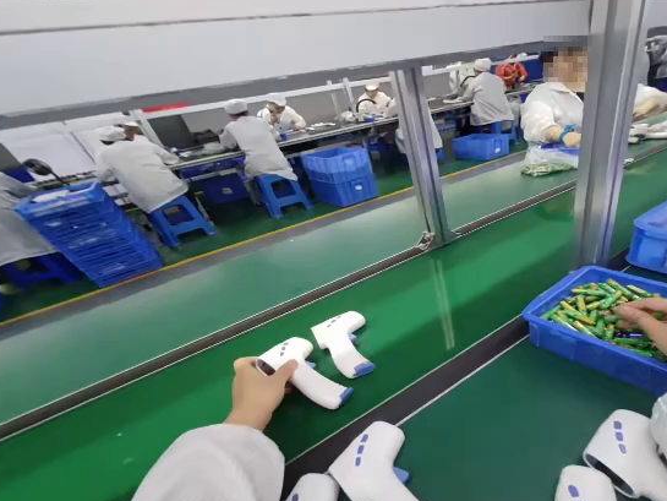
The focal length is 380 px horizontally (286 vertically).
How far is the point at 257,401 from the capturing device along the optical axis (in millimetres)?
408

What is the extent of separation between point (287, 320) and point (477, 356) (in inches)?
12.58

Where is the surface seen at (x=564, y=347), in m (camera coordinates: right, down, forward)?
(0.289, 0.161, 0.426)

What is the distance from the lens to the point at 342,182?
3.76 metres

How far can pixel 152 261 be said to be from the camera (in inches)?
146.15

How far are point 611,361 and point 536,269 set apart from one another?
1.318 ft

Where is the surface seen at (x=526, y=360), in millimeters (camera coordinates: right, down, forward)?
(261, 197, 468)

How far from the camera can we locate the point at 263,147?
149.02 inches

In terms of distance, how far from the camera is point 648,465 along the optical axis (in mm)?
274

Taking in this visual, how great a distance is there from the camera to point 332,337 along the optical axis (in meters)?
0.58

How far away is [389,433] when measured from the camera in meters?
0.39

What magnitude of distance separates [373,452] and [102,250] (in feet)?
11.81

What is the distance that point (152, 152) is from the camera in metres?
3.41

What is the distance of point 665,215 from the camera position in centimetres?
62.2

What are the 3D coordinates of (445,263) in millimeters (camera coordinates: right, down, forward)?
(259, 40, 839)
